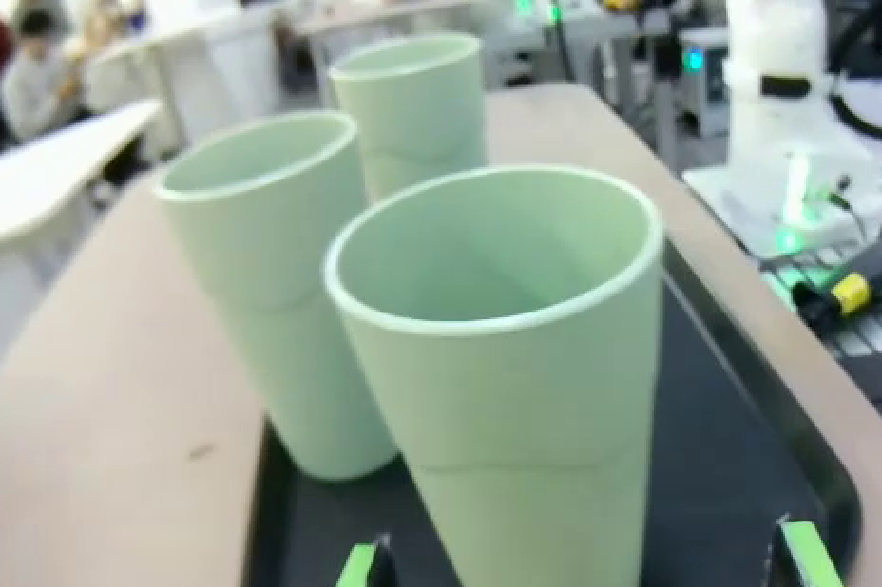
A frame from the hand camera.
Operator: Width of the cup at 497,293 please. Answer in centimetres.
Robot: Something like 7.3 cm.
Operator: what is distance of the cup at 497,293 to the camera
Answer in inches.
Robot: 8.9 in or so.
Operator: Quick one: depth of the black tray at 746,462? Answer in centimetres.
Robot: 30.9 cm from the camera.
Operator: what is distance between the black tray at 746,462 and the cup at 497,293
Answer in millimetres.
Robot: The distance is about 157 mm.
